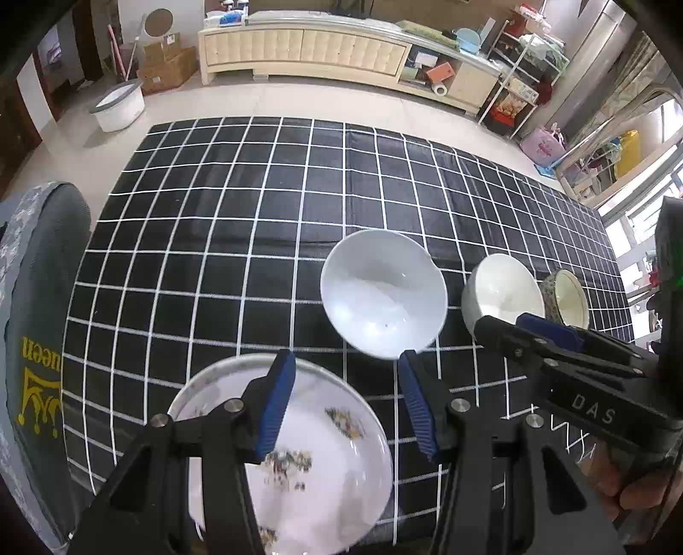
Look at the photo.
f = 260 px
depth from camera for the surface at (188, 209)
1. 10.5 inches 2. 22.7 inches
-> 1
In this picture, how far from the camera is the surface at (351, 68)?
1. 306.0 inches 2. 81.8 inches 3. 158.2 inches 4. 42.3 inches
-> 4
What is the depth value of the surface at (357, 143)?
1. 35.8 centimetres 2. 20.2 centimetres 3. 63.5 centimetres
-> 1
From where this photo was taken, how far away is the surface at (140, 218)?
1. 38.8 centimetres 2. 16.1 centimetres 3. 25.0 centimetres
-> 3
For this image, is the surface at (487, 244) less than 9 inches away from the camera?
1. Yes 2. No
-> 2
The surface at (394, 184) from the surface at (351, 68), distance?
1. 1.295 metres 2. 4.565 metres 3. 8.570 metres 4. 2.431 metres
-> 1
